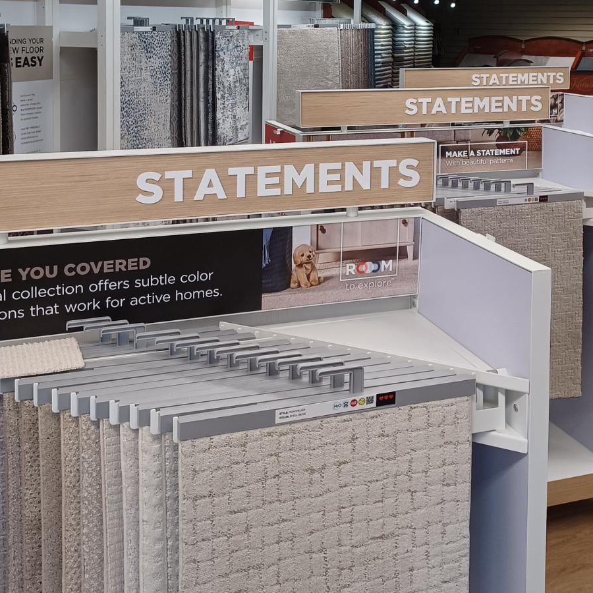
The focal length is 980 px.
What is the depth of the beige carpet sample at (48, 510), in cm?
180.4
